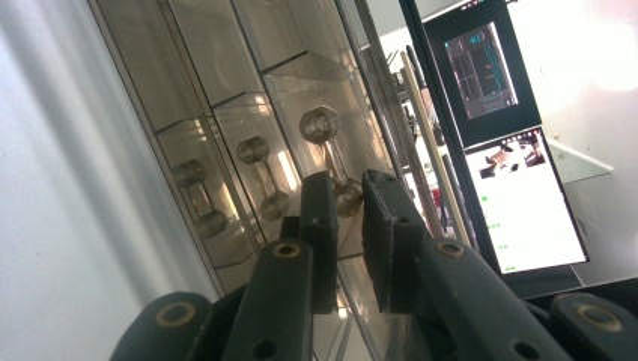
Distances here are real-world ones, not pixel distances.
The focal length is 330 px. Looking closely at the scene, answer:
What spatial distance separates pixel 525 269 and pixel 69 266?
1838 millimetres

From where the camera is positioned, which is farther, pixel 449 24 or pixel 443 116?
pixel 449 24

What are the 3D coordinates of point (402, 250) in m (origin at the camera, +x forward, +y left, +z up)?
(0.076, -0.019, -0.016)

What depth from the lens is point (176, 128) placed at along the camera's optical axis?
138 millimetres

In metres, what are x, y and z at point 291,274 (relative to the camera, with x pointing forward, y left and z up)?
(0.063, 0.005, -0.018)

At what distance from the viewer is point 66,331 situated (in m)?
0.105

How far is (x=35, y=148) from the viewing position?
0.111 meters

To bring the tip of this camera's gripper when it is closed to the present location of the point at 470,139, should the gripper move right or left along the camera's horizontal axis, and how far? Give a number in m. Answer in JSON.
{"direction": "right", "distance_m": 0.735}

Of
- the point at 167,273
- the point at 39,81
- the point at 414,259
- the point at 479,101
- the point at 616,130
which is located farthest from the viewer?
the point at 616,130

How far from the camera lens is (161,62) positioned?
0.127 metres

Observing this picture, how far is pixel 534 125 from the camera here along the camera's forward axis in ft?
4.856

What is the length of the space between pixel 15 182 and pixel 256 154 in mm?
76

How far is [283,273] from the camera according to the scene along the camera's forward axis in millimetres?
63

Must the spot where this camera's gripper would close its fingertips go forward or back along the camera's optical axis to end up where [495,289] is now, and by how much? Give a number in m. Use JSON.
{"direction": "back", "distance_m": 0.054}

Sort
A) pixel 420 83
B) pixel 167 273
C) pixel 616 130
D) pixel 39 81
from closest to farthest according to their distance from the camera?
pixel 39 81 < pixel 167 273 < pixel 420 83 < pixel 616 130

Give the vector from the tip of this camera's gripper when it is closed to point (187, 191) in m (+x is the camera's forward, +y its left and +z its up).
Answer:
(0.035, 0.068, 0.001)

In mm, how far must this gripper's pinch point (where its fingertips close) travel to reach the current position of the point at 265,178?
30

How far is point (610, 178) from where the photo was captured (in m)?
2.729

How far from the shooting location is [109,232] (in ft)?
0.411

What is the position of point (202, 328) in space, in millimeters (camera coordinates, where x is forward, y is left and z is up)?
(54, 19, -25)

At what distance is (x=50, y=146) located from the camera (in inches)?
4.53

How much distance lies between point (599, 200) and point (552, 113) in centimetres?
87.5

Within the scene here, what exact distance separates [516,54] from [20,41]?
1764 millimetres

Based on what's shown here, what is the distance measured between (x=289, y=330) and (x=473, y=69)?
69.56 inches

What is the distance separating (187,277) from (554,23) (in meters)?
3.413

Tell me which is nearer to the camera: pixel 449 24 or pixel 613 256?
pixel 449 24

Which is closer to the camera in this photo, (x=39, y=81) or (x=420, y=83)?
(x=39, y=81)
